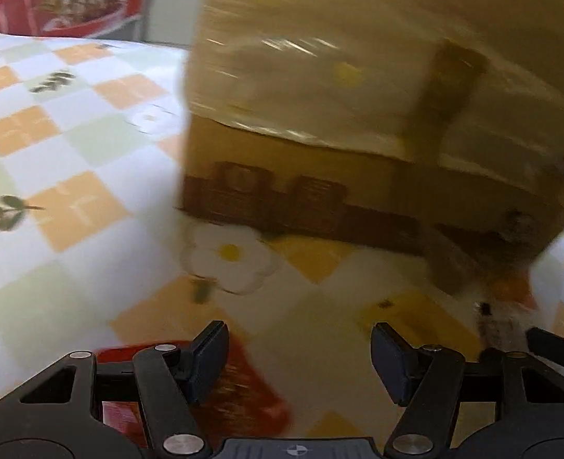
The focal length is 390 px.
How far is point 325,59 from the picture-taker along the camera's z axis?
0.161 metres

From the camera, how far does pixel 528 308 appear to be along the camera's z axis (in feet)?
0.880

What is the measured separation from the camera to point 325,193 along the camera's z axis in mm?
227

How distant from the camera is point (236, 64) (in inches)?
6.47

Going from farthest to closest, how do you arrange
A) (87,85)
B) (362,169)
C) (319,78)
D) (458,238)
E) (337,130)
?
1. (87,85)
2. (458,238)
3. (362,169)
4. (337,130)
5. (319,78)

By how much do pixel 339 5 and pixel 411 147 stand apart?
0.084 meters

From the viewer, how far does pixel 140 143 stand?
28.3 cm

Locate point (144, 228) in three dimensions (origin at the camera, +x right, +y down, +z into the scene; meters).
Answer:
(-0.086, -0.001, 0.234)

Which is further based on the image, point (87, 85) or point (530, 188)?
point (87, 85)

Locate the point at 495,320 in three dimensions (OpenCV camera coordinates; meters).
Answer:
(0.156, 0.067, 0.250)

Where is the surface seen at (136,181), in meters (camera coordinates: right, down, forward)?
(-0.101, -0.034, 0.257)

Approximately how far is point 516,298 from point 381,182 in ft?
0.531

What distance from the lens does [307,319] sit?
0.221m

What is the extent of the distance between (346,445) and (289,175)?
17.1cm

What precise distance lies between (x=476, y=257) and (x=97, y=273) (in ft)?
0.860

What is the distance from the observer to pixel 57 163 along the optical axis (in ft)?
0.816

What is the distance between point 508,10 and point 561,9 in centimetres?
3.0

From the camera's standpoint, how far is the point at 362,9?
0.468 feet

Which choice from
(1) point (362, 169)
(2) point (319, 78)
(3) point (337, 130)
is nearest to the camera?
(2) point (319, 78)

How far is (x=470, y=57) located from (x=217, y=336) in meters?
0.162

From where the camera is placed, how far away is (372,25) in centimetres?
14.8

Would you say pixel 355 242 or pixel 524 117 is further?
pixel 355 242
